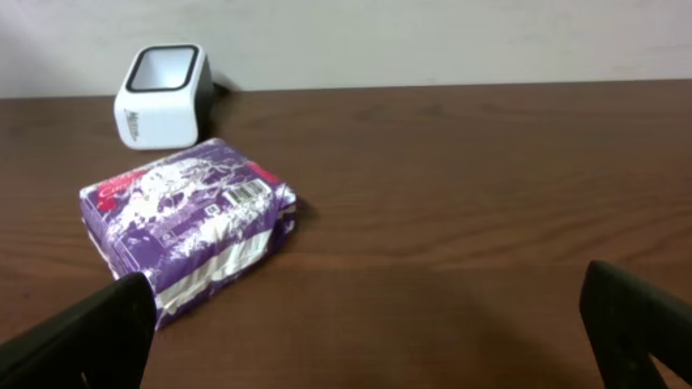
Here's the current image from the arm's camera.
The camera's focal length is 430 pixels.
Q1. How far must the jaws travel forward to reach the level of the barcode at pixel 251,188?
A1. The along-axis distance from the fingertips to the barcode at pixel 251,188 works out to 199 mm.

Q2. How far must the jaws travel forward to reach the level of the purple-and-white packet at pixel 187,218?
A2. The along-axis distance from the fingertips to the purple-and-white packet at pixel 187,218 works out to 165 mm.

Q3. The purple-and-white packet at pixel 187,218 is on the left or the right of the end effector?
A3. From the hand's current position, the purple-and-white packet at pixel 187,218 is to the left.

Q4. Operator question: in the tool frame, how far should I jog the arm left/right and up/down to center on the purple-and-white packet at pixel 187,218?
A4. The alignment correction needed for the purple-and-white packet at pixel 187,218 in the gripper's frame is 115 mm left and 86 mm down.

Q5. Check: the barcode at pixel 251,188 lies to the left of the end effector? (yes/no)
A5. yes

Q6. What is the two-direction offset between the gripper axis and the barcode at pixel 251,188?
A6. The sideways and vertical offset from the gripper's axis to the barcode at pixel 251,188 is 80 mm left and 82 mm down.

